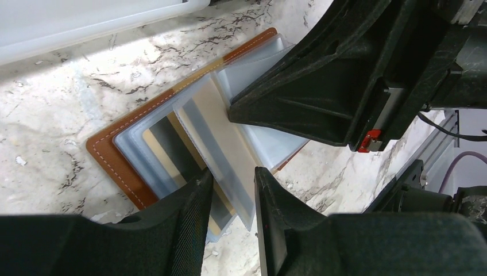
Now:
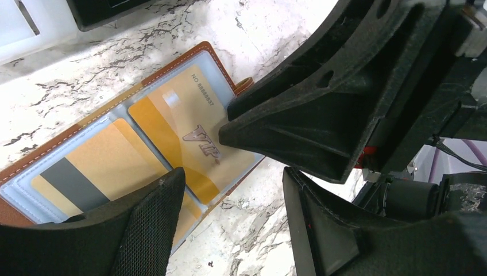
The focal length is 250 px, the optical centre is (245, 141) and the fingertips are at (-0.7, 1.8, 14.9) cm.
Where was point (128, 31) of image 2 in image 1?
[225, 13]
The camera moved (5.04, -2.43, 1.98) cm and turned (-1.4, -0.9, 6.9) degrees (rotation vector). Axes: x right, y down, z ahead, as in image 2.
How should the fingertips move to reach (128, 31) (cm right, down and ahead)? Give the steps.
Match in image 1: (225, 13)
Lens distortion: small
Without the rotation = (225, 13) rotated by (1.4, 0.9, -6.9) degrees = (213, 9)
Parallax in x = 213 - 128 = 85 px
Pixels from centre = 213 - 245 = -32 px
Depth = (focal length · move right - pixels from centre · move ahead) / parallax = (250 · 5.04 - (-32) · 1.98) / 85 = (1260 - (-63.36)) / 85 = 1323.36 / 85 = 15.6 cm
Right of the camera ≈ -7.4 cm
Down from the camera ≈ -6.9 cm
Offset = (right, down, depth) - fingertips = (-7.4, -6.9, 15.6) - (-0.7, 1.8, 14.9) = (-6.7, -8.7, 0.7) cm
Between the fingers? no
